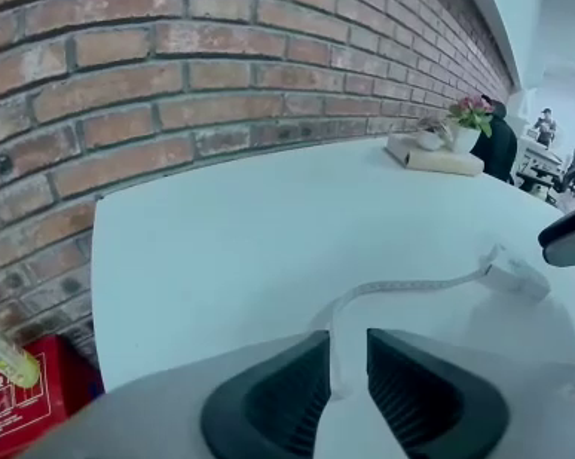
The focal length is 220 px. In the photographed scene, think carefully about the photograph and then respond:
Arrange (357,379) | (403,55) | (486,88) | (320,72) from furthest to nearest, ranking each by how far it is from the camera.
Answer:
(486,88) > (403,55) > (320,72) > (357,379)

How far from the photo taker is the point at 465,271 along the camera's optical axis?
19.9 cm

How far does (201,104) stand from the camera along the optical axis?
13.90 inches

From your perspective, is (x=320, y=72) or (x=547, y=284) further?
(x=320, y=72)

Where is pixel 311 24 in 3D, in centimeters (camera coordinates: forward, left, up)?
(35.8, -2.6, 41.5)

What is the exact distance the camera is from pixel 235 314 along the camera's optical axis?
0.177 meters

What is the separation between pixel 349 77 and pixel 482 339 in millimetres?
593

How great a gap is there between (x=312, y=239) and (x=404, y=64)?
2.308 feet

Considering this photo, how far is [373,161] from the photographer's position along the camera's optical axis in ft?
1.529

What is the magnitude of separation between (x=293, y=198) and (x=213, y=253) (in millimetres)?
141

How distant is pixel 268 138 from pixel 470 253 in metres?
0.422

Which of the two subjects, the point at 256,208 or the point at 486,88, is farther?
the point at 486,88

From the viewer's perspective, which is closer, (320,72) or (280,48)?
(280,48)

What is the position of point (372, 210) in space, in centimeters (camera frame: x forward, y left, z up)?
(30.0, -11.9, 2.8)

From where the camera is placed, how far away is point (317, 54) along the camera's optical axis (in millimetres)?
404

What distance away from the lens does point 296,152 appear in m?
0.487

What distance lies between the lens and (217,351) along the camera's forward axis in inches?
5.98

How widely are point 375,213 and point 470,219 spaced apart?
6.56 inches

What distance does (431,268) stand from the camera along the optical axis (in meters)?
0.207

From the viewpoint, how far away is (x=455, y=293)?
17.7 centimetres

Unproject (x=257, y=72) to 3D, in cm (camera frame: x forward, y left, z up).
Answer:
(37.0, 6.6, 28.7)

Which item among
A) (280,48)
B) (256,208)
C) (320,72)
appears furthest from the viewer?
(320,72)

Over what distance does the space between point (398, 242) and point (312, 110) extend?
38.4 cm
